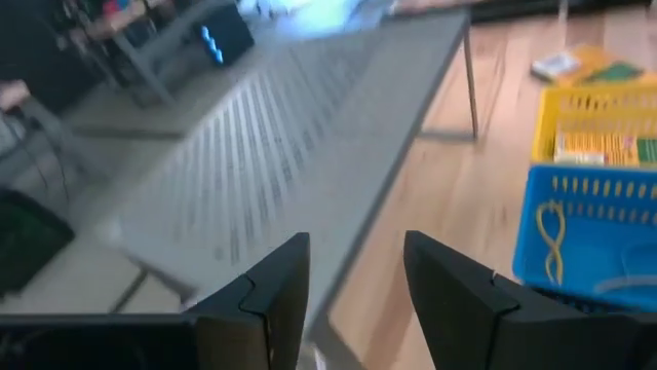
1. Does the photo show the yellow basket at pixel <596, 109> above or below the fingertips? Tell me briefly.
The yellow basket at pixel <596, 109> appears above the fingertips in the photo.
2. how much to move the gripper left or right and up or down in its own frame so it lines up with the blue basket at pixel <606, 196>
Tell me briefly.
You'd move 217 mm to the right and 44 mm down.
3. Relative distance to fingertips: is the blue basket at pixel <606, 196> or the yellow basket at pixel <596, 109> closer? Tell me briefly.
That's the blue basket.
